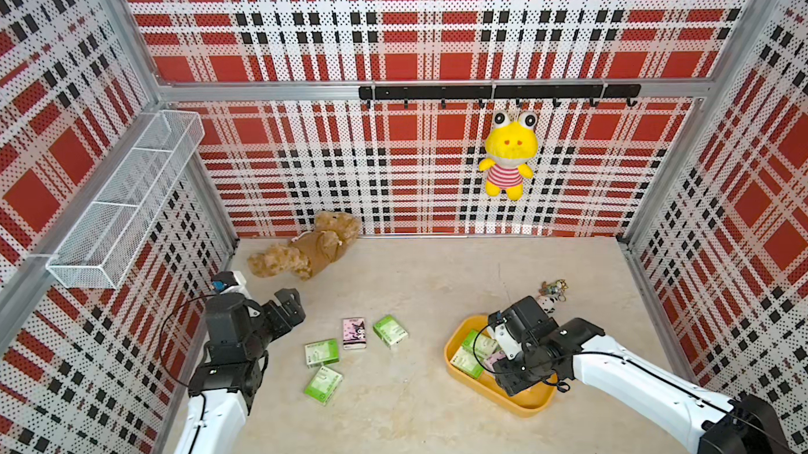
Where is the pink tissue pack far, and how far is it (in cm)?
(354, 330), 101.2 cm
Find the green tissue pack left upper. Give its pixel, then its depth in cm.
(323, 352), 97.3 cm
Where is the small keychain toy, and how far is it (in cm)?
(559, 287), 110.5 cm
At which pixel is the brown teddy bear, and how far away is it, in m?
(332, 233), 1.069 m
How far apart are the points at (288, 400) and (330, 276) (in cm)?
35.4
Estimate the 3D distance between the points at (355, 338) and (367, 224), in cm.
41.0
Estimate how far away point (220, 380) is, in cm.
57.2
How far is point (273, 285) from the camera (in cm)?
111.4
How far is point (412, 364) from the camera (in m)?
0.988
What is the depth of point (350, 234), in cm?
113.0
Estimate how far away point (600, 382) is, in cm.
56.7
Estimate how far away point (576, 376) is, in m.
0.598
